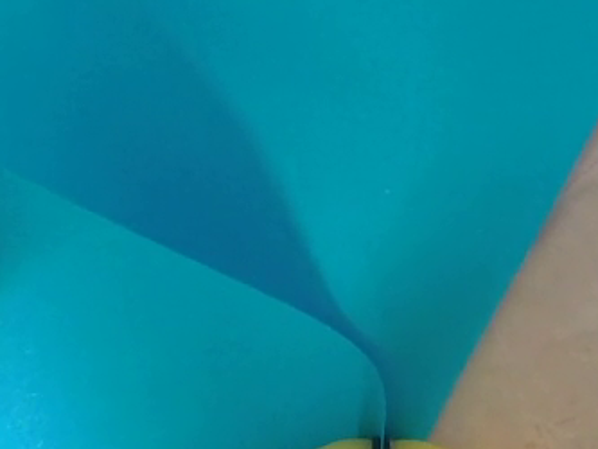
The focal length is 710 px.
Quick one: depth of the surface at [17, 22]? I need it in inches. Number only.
3.9
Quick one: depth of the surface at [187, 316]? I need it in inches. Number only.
3.9
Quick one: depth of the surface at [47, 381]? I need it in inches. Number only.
4.4
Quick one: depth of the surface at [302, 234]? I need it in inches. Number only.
3.5
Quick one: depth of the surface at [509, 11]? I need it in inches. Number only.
2.9
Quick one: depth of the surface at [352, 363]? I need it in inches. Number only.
3.6
